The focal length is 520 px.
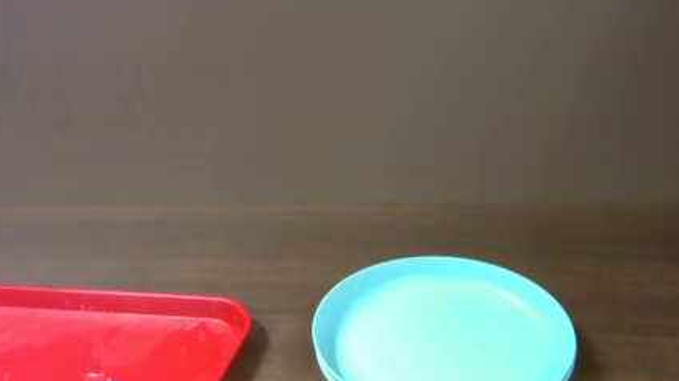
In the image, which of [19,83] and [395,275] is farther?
[19,83]

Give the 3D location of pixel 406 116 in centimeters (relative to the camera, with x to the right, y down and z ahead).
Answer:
(7.6, -8.2, 58.2)

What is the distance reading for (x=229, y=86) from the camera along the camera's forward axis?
2.005 feet

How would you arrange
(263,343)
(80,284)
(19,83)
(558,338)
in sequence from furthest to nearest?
(19,83) → (80,284) → (263,343) → (558,338)

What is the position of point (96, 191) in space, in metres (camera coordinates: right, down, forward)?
(-0.318, 0.002, 0.703)

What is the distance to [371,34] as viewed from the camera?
21.95 inches

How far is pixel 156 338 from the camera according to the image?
0.412 metres

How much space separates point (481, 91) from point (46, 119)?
0.532m

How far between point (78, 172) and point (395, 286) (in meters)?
0.482

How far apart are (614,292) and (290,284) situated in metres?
0.283

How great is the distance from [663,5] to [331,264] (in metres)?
0.414

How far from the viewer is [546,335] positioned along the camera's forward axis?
0.351 meters

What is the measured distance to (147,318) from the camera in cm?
43.9

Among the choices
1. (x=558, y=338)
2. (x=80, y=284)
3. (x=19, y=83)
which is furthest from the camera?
(x=19, y=83)

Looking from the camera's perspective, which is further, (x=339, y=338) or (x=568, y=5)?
(x=568, y=5)

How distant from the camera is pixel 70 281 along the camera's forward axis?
0.516m

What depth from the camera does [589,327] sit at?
0.376 metres

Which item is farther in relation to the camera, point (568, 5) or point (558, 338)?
point (568, 5)

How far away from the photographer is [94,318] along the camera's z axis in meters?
0.447

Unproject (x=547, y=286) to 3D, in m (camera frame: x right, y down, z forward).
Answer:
(0.182, 0.084, 0.433)

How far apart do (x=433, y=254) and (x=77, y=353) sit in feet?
1.035

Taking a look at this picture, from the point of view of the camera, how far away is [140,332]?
1.382 ft

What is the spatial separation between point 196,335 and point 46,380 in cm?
10.5
